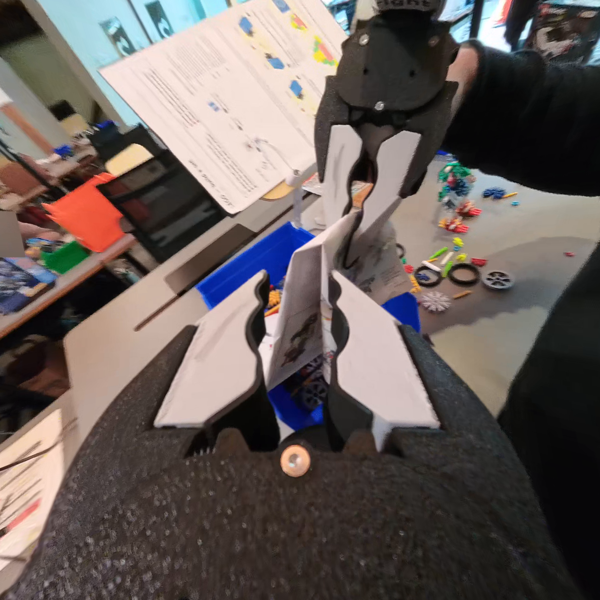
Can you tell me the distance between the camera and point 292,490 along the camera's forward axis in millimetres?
48

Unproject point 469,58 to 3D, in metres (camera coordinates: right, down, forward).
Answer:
(0.138, -0.197, 0.205)

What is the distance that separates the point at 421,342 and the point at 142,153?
230.0cm

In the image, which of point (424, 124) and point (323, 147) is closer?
point (424, 124)

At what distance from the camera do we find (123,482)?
51 millimetres

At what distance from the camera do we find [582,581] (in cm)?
17.5

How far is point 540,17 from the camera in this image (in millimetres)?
1345

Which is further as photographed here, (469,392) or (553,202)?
(553,202)

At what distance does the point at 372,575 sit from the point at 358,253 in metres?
0.181

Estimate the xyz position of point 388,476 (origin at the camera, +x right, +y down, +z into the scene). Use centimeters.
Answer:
(1.7, 3.4, 4.9)

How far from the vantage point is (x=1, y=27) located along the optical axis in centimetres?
417.3

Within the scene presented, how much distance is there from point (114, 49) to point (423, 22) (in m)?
7.739

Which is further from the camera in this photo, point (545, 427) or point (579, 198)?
point (579, 198)

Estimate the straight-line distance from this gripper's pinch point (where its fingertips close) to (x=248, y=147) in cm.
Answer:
37.3

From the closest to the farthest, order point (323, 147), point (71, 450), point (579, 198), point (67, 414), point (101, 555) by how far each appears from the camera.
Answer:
1. point (101, 555)
2. point (323, 147)
3. point (579, 198)
4. point (71, 450)
5. point (67, 414)

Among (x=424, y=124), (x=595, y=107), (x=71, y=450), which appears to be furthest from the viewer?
(x=71, y=450)

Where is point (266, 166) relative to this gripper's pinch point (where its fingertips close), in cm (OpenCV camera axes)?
(-5.7, -21.1, 27.6)

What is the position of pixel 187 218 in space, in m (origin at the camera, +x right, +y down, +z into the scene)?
(-0.669, -0.482, 1.495)

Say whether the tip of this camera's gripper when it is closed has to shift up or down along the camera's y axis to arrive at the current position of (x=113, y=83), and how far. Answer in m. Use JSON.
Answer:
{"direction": "up", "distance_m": 0.304}

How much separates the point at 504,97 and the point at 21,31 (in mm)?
7780

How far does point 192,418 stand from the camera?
0.207 feet

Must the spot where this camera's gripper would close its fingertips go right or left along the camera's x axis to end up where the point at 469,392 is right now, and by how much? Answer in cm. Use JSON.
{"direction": "right", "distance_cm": 4.6}

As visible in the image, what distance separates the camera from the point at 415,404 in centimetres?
6.6

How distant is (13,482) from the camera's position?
22.54 inches

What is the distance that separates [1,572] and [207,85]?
3.112 feet

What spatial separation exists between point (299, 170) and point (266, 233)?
0.248 m

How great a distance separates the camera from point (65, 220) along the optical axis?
1.432 metres
